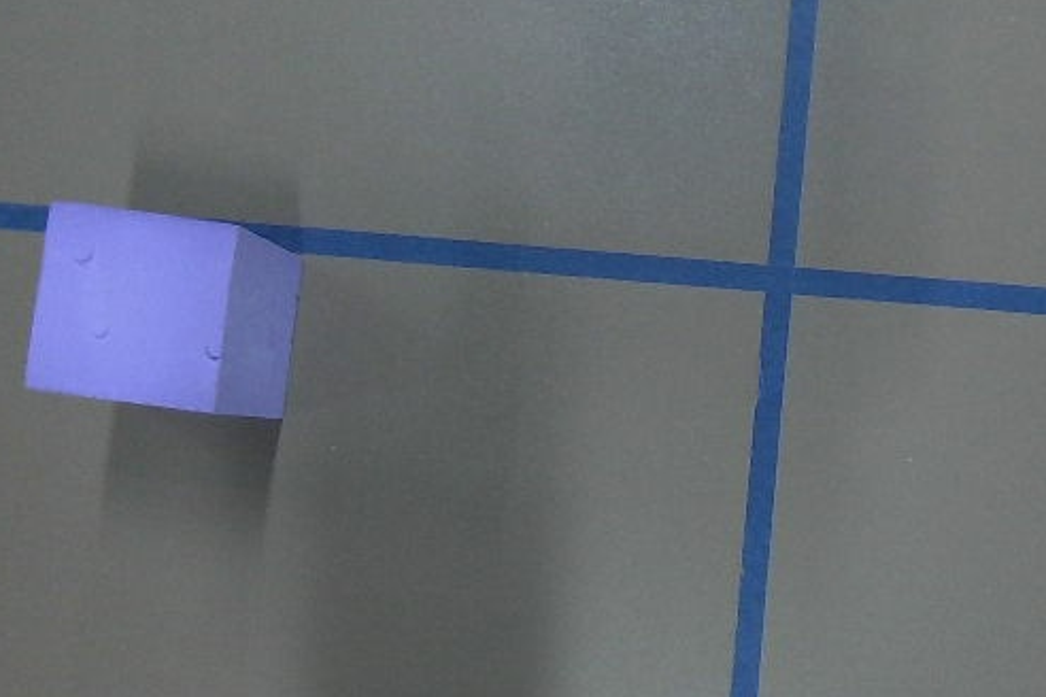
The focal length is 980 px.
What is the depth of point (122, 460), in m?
0.370
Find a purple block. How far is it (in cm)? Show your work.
Pixel: (162, 311)
Edge pixels: (153, 405), (178, 218)
Apparent span = √((178 − 153)² + (405 − 218)²) = 189 px
Physical span ≈ 6.0 cm
Depth = focal length × physical span / apparent span = 980 × 6.0 / 189 = 31.1 cm
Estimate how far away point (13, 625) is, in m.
0.368
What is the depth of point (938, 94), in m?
0.372
